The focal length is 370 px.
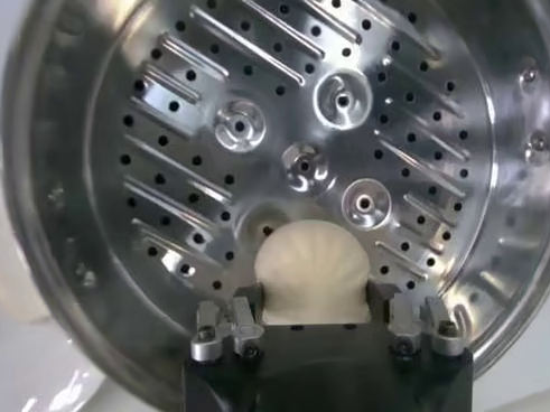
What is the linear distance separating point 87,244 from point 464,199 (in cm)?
25.4

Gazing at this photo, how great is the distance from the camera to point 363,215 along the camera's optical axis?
10.12 inches

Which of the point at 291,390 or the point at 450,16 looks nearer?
the point at 291,390

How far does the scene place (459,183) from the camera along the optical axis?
25.8cm

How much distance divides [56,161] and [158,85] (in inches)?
3.00

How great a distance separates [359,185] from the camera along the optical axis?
0.255 m

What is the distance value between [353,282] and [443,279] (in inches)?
3.29

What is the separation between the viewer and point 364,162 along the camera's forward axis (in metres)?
0.255

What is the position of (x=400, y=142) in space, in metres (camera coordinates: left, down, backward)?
(-0.089, -0.045, -0.255)

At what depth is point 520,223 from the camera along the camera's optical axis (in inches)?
8.82

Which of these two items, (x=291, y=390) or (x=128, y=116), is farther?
(x=128, y=116)

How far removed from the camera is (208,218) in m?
0.255

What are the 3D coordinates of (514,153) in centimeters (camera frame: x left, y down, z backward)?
(-16.3, -3.6, -23.7)

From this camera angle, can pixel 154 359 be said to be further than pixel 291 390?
Yes

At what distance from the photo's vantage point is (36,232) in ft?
0.602

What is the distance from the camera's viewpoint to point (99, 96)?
238mm

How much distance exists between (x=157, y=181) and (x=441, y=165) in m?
0.198

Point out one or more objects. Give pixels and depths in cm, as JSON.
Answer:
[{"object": "baozi", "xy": [311, 272], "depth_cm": 22.9}, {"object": "tray", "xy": [226, 123], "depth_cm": 24.7}]
